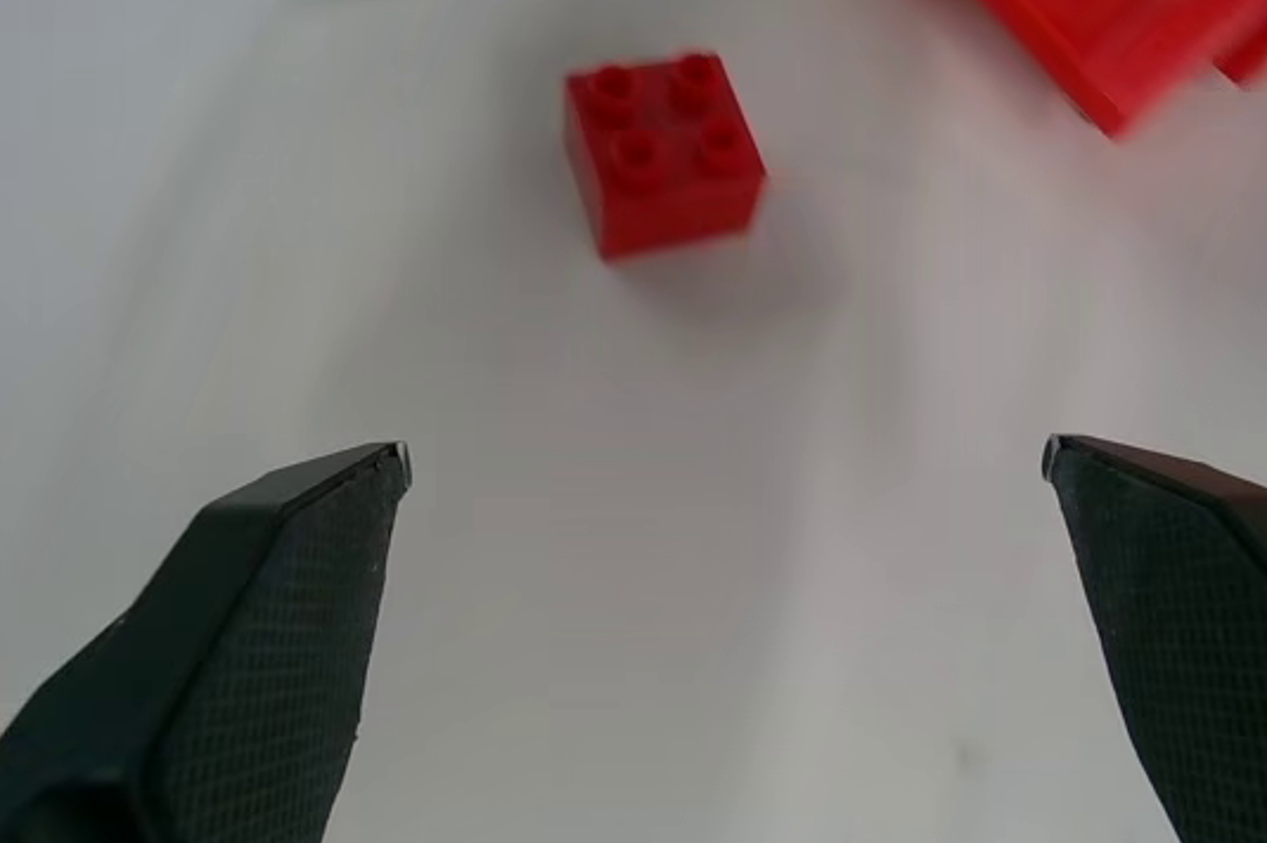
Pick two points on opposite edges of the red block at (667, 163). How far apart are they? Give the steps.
Real size ≈ 3.5 cm
Opposite edges: (645, 61), (685, 244)
Apparent size = √((685 - 645)² + (244 - 61)²) = 187 px
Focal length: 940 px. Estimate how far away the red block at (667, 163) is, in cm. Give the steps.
Depth = focal length · real size / apparent size = 940 · 3.5 / 187 = 17.6 cm
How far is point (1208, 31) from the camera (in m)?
0.165
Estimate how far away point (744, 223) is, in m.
0.184
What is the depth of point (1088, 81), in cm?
17.9
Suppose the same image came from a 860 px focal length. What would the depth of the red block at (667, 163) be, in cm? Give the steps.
Depth = focal length · real size / apparent size = 860 · 3.5 / 187 = 16.1 cm
